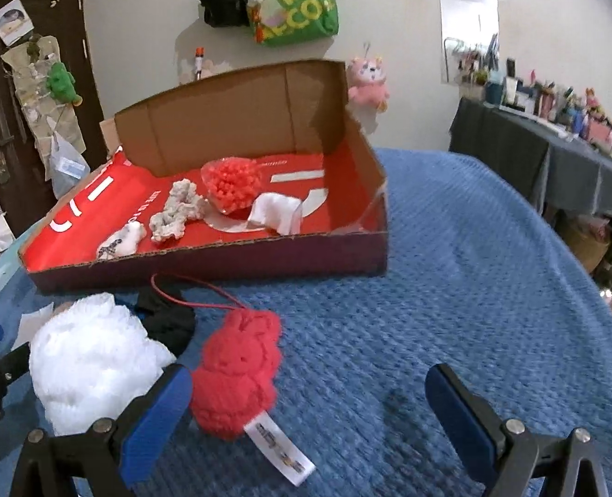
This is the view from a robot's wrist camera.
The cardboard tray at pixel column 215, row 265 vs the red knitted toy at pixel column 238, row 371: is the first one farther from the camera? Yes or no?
yes
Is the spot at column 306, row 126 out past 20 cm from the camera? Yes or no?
yes
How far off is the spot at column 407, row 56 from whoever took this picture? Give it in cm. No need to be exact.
around 96 cm
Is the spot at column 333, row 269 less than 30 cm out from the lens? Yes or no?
yes
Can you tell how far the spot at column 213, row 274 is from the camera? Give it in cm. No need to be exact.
around 19 cm
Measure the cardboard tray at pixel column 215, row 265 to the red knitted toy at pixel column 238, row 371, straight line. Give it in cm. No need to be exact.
around 8 cm
